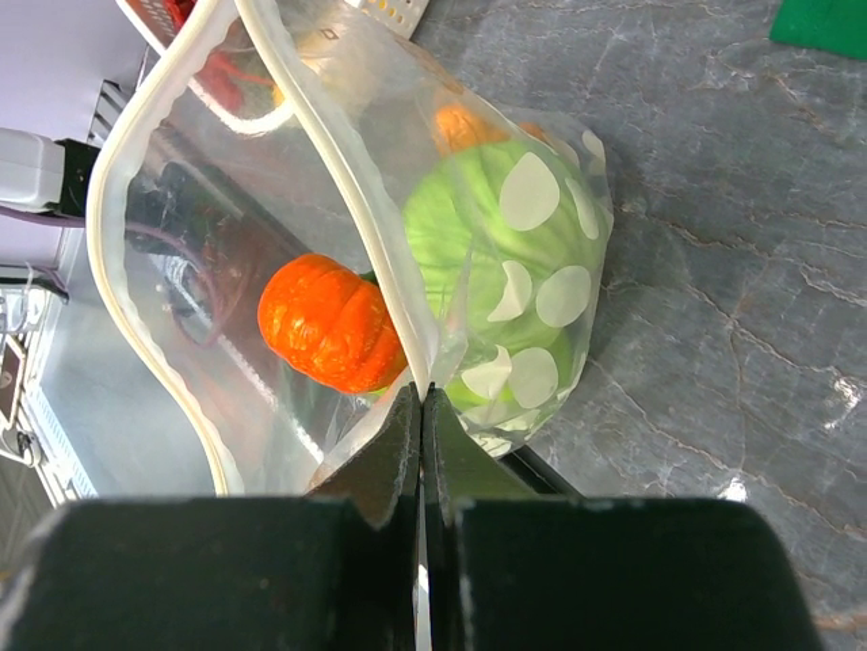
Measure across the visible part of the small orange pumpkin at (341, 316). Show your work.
Actual size: about 5.2 cm
Opposite edges: (308, 375), (363, 278)
Apparent size = sqrt((363 - 308)^2 + (375 - 278)^2) = 112 px
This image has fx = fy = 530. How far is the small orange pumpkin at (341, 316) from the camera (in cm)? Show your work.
Depth = focal length * actual size / apparent size = 530 * 5.2 / 112 = 24.6 cm
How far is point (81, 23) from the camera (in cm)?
64.2
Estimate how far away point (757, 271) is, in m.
0.280
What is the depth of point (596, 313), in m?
0.329
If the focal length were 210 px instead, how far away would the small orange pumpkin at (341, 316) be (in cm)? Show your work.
Depth = focal length * actual size / apparent size = 210 * 5.2 / 112 = 9.8 cm
